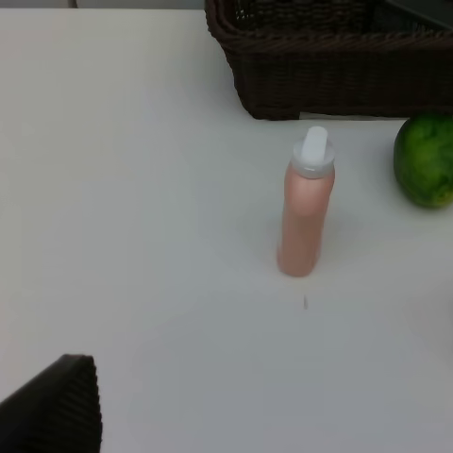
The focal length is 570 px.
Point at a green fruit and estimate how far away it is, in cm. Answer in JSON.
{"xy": [434, 150], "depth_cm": 44.5}
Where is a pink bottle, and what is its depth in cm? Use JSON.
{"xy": [310, 172], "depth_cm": 35.1}
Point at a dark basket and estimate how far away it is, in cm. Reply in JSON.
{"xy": [302, 56], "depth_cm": 46.8}
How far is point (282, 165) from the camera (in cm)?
50.2
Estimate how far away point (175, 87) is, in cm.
55.3
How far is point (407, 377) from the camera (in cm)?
39.3
